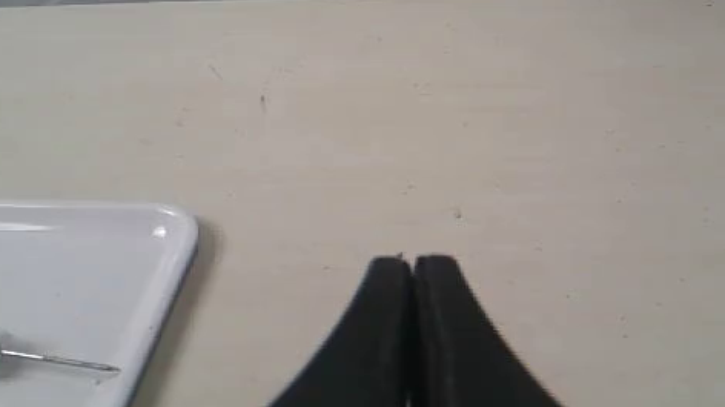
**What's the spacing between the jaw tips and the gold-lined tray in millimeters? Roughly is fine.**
No gold-lined tray in this image.

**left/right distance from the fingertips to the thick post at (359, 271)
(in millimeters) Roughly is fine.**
Thick post not visible.

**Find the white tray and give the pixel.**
(178, 238)

